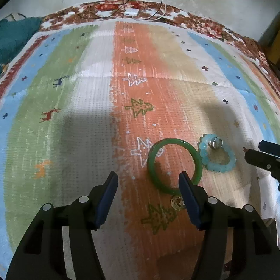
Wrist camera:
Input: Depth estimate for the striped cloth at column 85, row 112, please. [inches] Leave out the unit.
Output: 7.0
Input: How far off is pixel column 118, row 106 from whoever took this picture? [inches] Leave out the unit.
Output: 7.5
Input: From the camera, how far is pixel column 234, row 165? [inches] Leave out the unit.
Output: 6.7
